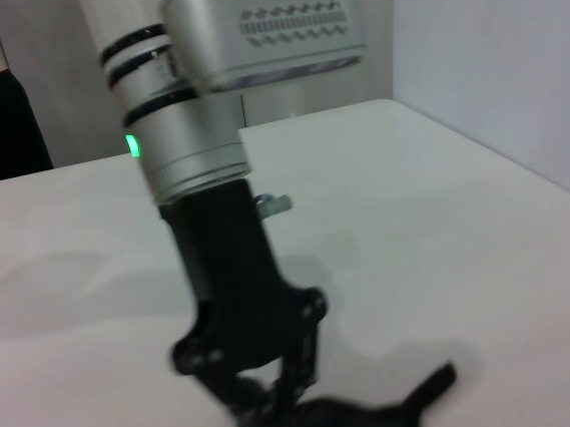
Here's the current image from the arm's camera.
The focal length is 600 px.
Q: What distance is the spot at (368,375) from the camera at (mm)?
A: About 403 millimetres
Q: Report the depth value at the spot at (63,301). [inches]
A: About 19.7 inches
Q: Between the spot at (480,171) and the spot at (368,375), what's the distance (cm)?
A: About 32.2 centimetres
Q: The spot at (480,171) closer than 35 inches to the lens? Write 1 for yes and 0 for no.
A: 1
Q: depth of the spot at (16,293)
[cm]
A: About 51.7 centimetres
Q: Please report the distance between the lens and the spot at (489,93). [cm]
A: About 66.5 centimetres
